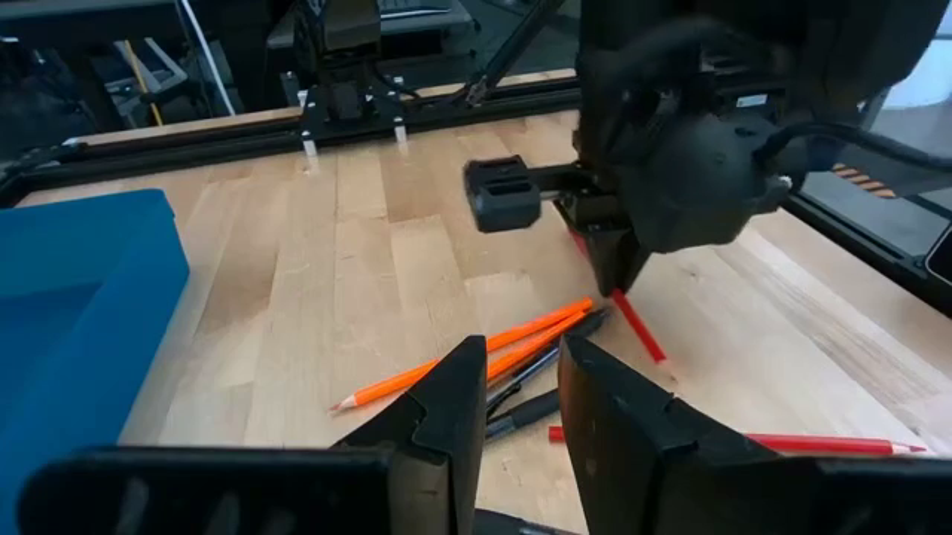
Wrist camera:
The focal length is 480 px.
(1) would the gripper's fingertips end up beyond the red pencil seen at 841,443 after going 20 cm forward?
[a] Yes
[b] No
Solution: a
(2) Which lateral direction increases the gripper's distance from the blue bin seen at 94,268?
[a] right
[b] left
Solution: a
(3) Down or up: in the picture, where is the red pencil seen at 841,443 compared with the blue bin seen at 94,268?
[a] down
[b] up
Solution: a
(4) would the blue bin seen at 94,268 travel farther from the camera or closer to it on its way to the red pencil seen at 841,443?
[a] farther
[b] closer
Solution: b
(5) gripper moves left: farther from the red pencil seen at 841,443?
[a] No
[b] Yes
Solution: b
